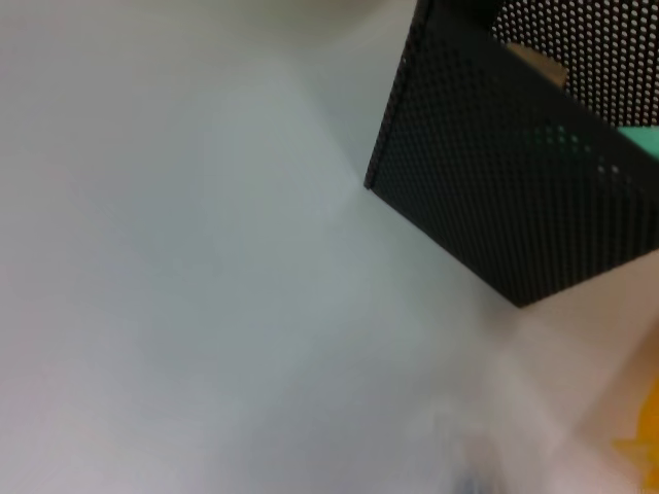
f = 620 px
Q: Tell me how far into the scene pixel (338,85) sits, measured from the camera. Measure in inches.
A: Its depth is about 9.2 in.
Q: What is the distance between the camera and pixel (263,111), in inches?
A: About 9.0 in.
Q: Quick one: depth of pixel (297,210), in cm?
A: Around 21.9 cm.
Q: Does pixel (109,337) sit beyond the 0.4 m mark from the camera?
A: No
